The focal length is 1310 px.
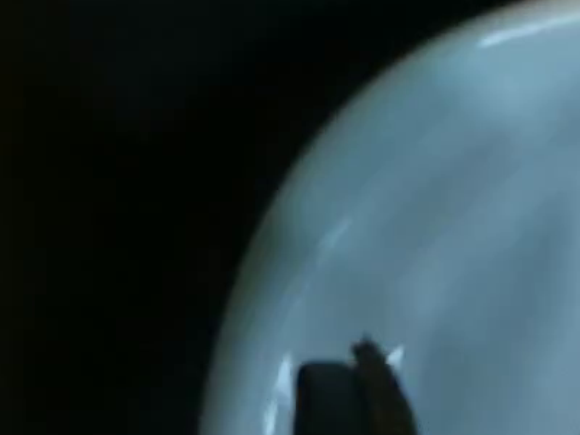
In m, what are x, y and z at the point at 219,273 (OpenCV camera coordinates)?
(-0.010, 0.008, 0.180)

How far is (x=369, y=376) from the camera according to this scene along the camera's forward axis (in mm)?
112

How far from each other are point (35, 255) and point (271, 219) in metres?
0.044

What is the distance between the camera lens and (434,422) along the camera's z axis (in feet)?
0.571

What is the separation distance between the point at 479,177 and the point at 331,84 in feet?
0.095

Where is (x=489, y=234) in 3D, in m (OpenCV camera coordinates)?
(0.024, 0.002, 0.162)

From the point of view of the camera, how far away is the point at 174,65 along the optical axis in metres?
0.172

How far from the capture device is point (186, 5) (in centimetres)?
17.0

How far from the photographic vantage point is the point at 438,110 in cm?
14.4

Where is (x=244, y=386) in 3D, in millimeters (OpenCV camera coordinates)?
(-5, 20, 155)

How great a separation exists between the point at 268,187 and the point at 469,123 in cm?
3.8

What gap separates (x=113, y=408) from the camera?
185 mm

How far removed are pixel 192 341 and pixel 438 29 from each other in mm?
54

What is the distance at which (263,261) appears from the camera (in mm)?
150

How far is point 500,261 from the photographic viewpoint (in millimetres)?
165

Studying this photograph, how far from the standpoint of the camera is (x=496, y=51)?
5.57 inches
